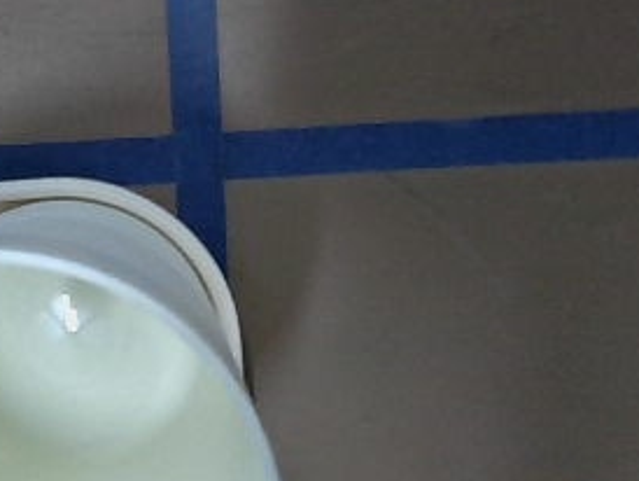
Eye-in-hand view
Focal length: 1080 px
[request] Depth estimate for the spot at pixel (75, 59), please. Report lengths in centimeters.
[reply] Roughly 20.9 centimeters from the viewpoint.
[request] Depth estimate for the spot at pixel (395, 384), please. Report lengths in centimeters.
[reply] Roughly 23.3 centimeters from the viewpoint.
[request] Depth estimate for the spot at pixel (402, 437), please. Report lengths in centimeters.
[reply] Roughly 23.6 centimeters from the viewpoint.
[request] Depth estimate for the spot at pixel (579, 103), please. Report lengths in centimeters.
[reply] Roughly 22.1 centimeters from the viewpoint.
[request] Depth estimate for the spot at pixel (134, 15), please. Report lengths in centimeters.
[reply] Roughly 20.8 centimeters from the viewpoint.
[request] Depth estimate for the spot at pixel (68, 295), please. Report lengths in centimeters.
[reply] Roughly 21.9 centimeters from the viewpoint.
